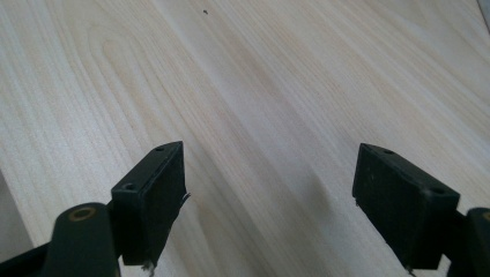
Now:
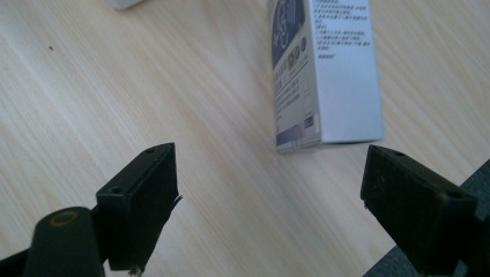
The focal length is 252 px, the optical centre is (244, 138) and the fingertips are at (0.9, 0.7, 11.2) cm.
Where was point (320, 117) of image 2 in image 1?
out of view
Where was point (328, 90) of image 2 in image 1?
out of view
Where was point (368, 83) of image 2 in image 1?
out of view
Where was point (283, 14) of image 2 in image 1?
out of view
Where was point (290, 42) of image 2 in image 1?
out of view
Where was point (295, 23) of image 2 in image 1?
out of view
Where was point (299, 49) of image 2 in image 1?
out of view
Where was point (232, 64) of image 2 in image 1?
[436, 32]
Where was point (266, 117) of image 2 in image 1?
out of view
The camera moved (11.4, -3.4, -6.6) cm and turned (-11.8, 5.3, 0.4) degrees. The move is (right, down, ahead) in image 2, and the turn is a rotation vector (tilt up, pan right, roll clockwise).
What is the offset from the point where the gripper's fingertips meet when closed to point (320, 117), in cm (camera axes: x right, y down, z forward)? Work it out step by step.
In image 1: out of view, so can't triangulate
Depth ≈ 12.4 cm
Right of the camera = (x − centre x) × depth ÷ focal length = (320 − 244) × 12.4 ÷ 252 = 3.7 cm
Down from the camera = (y − centre y) × depth ÷ focal length = (117 − 138) × 12.4 ÷ 252 = -1.0 cm
From the fingertips = (right, down, depth) − fingertips = (3.7, -1.0, 12.4) − (0.9, 0.7, 11.2) = (2.8, -1.7, 1.2) cm
Is that point where the fingertips would close? no
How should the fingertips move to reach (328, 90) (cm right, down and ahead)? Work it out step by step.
In image 1: out of view, so can't triangulate
Depth ≈ 12.6 cm
Right of the camera = (x − centre x) × depth ÷ focal length = (328 − 244) × 12.6 ÷ 252 = 4.2 cm
Down from the camera = (y − centre y) × depth ÷ focal length = (90 − 138) × 12.6 ÷ 252 = -2.4 cm
From the fingertips = (right, down, depth) − fingertips = (4.2, -2.4, 12.6) − (0.9, 0.7, 11.2) = (3.3, -3.1, 1.4) cm
Is that point where the fingertips would close? no
